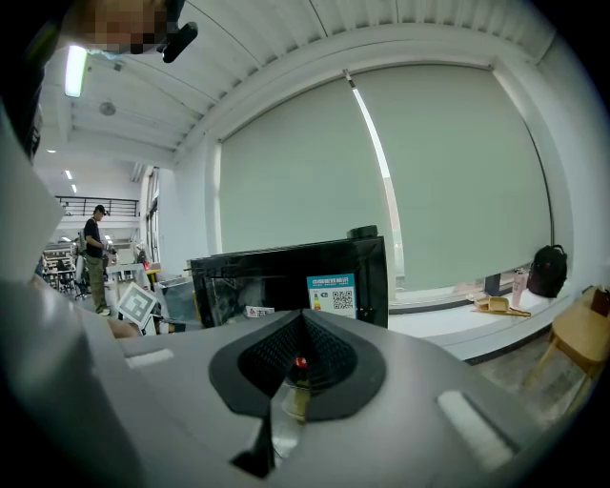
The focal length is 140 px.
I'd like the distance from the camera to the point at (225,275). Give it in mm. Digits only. 255
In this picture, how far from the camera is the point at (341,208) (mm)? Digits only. 1018
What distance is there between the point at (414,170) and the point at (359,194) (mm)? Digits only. 423
